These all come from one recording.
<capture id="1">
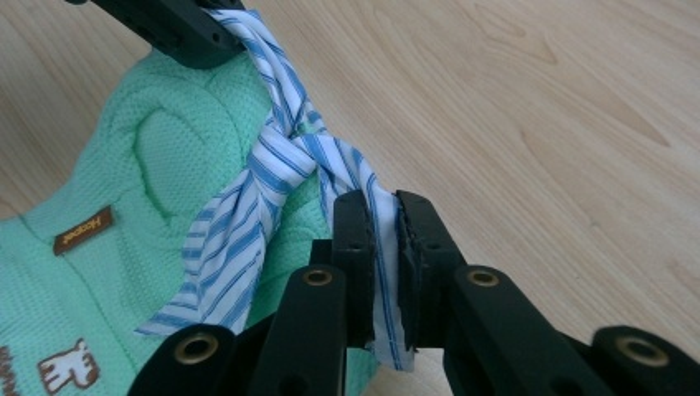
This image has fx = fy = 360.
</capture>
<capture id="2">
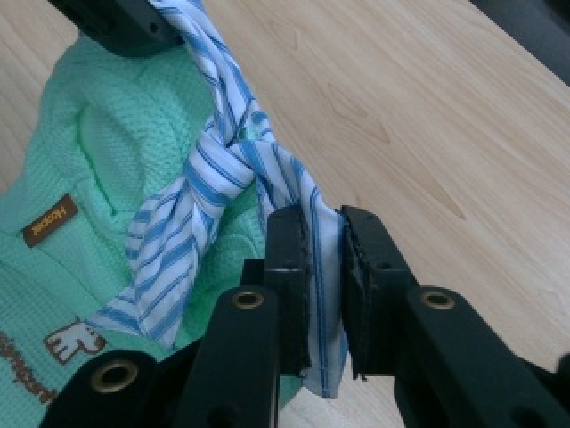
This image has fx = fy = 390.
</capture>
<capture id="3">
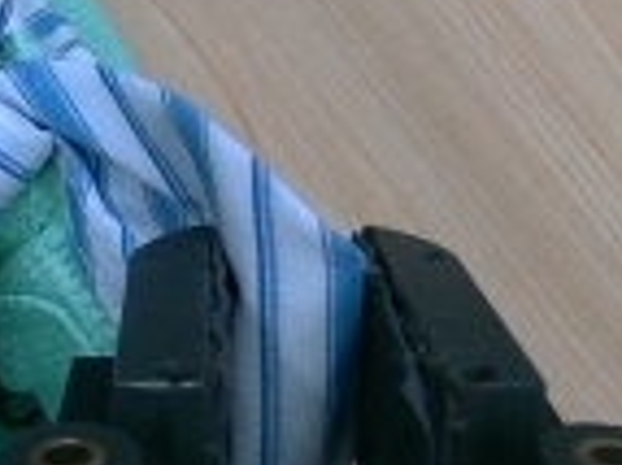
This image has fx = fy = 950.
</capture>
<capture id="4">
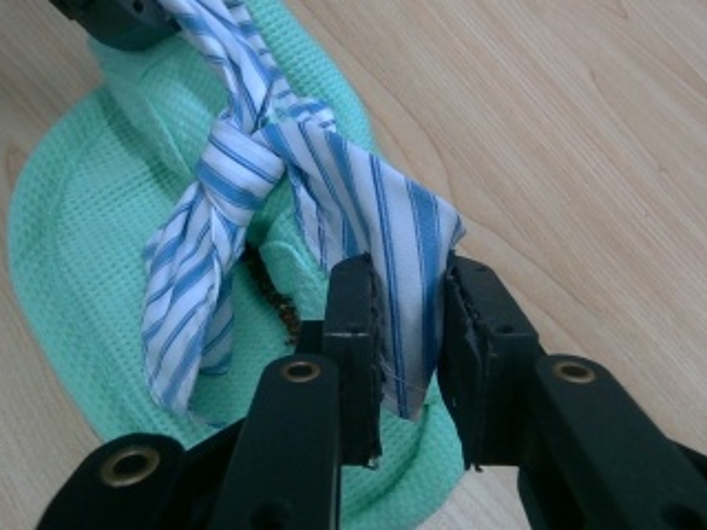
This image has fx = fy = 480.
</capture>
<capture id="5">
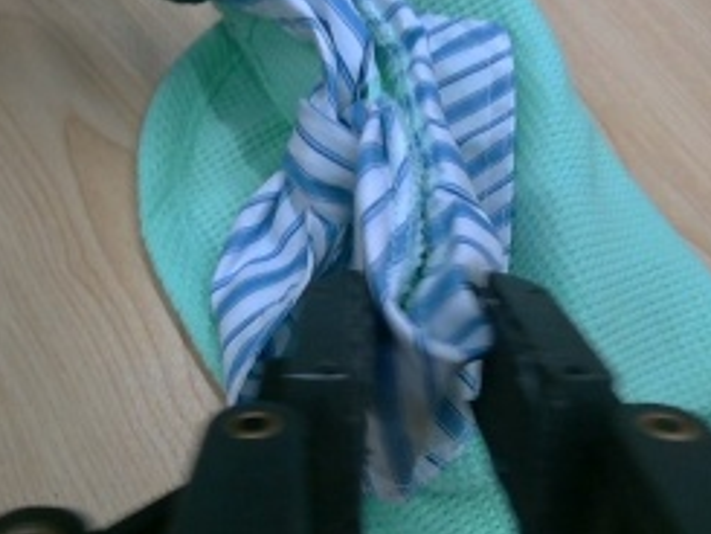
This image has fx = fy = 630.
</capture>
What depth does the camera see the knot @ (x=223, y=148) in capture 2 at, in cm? Approx. 9.7 cm.
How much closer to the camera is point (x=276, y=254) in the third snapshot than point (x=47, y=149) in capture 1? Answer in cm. 10.6 cm.
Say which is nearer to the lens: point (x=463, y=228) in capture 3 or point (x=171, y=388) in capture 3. Point (x=171, y=388) in capture 3.
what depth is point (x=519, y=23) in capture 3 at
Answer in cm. Approx. 22.4 cm.
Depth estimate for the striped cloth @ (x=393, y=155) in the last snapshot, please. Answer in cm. Approx. 10.5 cm.
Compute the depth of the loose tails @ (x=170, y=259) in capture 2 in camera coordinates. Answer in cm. Approx. 9.9 cm.
